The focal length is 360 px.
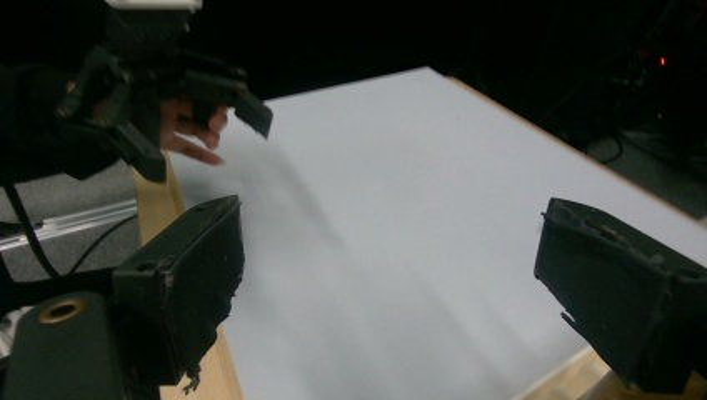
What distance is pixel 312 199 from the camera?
1.388 ft

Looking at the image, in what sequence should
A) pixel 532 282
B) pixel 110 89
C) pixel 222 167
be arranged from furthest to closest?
pixel 222 167 > pixel 532 282 > pixel 110 89

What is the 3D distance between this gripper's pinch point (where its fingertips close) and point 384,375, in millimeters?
207

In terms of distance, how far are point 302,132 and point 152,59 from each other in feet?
0.857

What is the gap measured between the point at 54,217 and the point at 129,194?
0.239m

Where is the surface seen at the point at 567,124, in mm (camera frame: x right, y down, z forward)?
(902, -317, 1512)

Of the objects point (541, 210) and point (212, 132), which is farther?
point (541, 210)

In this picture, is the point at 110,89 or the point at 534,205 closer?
the point at 110,89

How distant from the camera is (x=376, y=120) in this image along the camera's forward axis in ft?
1.840

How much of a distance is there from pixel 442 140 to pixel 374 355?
1.097ft

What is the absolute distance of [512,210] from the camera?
41.6 centimetres

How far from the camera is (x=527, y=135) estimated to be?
1.764ft

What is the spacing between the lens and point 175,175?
1.465 feet

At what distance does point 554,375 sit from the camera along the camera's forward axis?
22.5 centimetres

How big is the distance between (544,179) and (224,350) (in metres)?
0.416

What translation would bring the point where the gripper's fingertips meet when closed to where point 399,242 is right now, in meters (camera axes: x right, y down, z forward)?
(0.039, 0.038, 0.264)

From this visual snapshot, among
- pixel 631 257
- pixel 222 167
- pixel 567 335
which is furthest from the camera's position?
pixel 222 167

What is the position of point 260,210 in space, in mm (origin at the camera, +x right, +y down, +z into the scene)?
(-103, 13, 407)

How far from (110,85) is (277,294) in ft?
0.693

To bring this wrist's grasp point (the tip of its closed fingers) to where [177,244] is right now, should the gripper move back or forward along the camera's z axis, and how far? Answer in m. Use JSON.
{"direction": "back", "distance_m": 0.044}

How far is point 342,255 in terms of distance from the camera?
1.184ft

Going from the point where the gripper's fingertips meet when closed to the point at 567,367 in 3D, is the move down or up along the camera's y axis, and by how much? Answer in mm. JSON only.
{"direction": "down", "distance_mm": 101}

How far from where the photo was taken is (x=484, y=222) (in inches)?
15.73

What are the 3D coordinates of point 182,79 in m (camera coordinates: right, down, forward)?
(-0.138, -0.098, 0.293)

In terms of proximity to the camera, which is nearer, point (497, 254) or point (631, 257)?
point (631, 257)

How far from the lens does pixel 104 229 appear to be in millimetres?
1240

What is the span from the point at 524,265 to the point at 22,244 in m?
1.493
